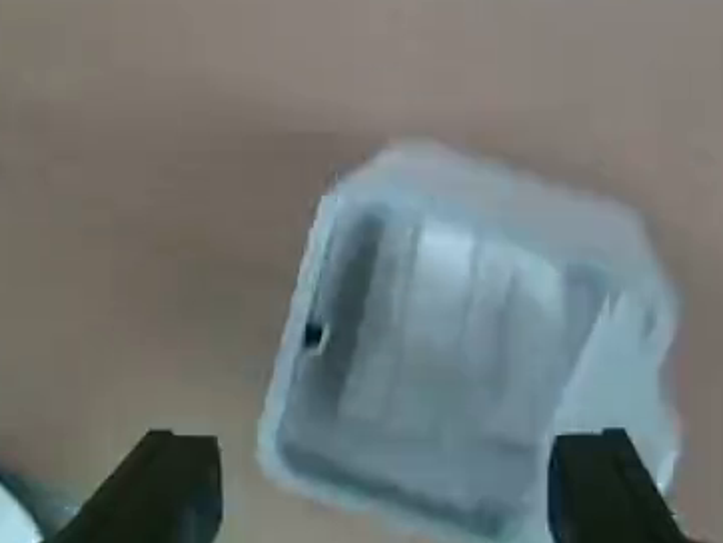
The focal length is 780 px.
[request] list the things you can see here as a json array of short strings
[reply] ["pale open container", "brownish surface", "two dark gripper fingers", "whitish object with a curved edge, partly in view"]
[request] Verify: the pale bin located at 446,356 has smaller depth from the camera than pixel 12,408. Yes or no?
[reply] yes
[request] Give me the range from the camera to pixel 686,392. (in cm) Answer in a sentence.
[reply] The distance from the camera to pixel 686,392 is 42.3cm.
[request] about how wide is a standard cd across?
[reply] a standard cd is about 12 centimetres across.
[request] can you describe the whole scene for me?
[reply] a pale, open container sits tilted on a plain brownish surface, and the picture is quite blurry. two dark gripper fingers poke in from the bottom edge. part of something whitish with a curved edge shows in the bottom left corner.
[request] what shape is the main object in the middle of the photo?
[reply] roughly square with rounded corners
